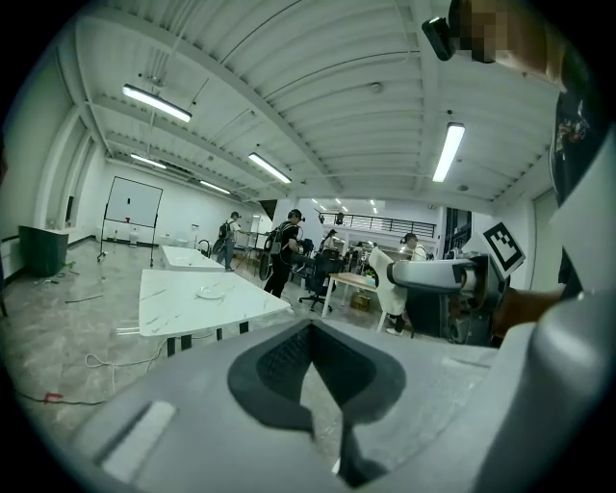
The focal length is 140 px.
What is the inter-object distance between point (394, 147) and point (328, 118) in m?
1.11

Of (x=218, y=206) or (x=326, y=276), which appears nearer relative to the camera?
(x=326, y=276)

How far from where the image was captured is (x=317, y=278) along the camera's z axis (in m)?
2.57

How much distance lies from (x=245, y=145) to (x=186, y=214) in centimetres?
361.5

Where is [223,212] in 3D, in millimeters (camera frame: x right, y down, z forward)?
(-3346, -1333, 5094)

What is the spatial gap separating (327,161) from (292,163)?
85.7cm

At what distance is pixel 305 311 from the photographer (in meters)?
2.46

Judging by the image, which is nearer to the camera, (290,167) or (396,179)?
(396,179)

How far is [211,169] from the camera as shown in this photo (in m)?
3.88

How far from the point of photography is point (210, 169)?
3893 millimetres

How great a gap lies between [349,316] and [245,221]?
5.08 meters

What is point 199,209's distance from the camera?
4517 millimetres

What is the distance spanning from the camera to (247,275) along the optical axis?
3867 mm

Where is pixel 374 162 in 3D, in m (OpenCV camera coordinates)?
(1.220, -1.582, 2.365)

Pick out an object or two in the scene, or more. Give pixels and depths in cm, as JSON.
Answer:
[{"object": "table", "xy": [184, 307], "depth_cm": 46.7}, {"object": "plate", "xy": [210, 296], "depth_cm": 64.6}]

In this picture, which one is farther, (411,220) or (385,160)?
(411,220)

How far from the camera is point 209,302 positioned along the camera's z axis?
1.922 ft

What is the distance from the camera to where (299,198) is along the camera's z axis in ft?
15.18
